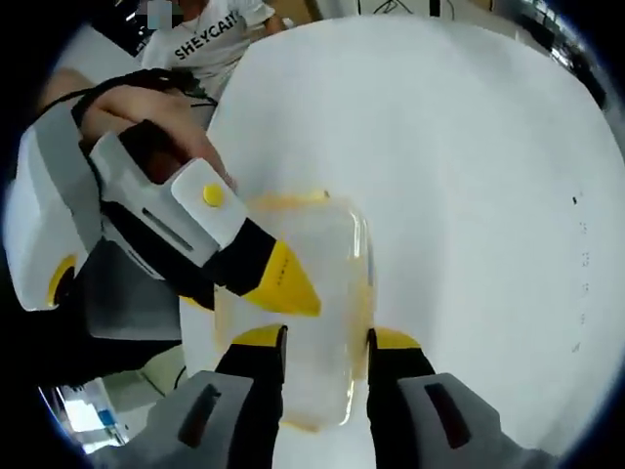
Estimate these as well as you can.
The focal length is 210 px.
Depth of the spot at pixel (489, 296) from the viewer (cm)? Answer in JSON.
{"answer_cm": 14.5}

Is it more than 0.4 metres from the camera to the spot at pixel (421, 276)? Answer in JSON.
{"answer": false}

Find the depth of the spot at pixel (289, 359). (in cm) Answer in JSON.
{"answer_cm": 18.9}

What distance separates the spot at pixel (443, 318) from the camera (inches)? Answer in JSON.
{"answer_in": 6.2}

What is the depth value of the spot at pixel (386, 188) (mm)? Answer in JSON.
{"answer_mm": 192}

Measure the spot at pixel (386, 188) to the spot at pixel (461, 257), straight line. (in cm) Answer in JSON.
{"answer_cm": 10.0}

